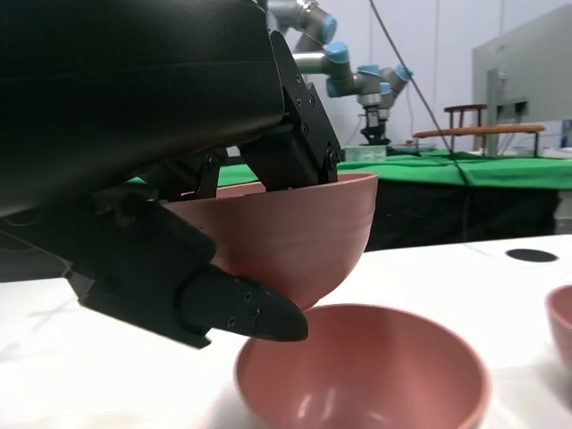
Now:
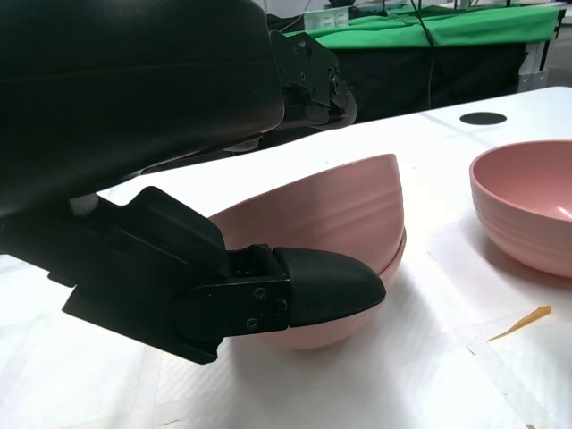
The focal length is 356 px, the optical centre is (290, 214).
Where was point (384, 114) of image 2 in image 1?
[420, 243]
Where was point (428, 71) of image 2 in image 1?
[463, 206]
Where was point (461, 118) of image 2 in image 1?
[507, 253]
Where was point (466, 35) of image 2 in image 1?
[500, 178]
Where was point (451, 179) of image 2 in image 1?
[511, 314]
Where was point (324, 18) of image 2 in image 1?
[365, 153]
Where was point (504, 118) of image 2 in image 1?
[555, 257]
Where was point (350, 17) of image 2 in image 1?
[388, 154]
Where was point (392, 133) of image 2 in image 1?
[436, 261]
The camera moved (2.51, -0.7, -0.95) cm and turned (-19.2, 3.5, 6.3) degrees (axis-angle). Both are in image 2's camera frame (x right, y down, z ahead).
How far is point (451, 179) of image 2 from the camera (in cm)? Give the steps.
Match in image 1: (511, 314)
Lens distortion: small
Without the rotation = (511, 314) rotated by (19.2, -3.5, -6.3) degrees = (480, 169)
Parallax in x = 480 − 451 = 29 px
Pixels from centre = 480 − 290 = 190 px
Depth = (focal length × move right − pixels from centre × move ahead) / parallax = (356 × 2.51 − 190 × (-0.95)) / 29 = (893.56 − (-180.5)) / 29 = 1074.06 / 29 = 37.0 cm
